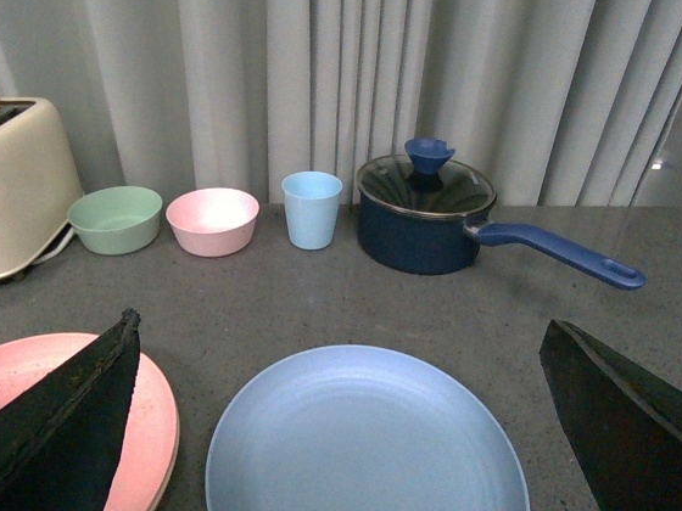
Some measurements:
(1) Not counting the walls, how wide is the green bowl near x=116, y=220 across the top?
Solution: 10.9 centimetres
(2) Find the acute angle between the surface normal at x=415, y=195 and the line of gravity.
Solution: 2 degrees
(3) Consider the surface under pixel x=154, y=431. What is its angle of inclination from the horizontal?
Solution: 34 degrees
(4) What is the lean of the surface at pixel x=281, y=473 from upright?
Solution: 87 degrees
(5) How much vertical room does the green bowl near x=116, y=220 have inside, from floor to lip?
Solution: 3.4 centimetres
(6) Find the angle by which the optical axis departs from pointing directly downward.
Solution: 55 degrees
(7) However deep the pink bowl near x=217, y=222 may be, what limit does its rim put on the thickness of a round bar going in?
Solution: 10.9 centimetres
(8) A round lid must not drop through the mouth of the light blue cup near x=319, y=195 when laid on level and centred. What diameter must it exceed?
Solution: 7.2 centimetres
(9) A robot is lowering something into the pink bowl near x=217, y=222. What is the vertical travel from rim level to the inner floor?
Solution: 3.7 centimetres
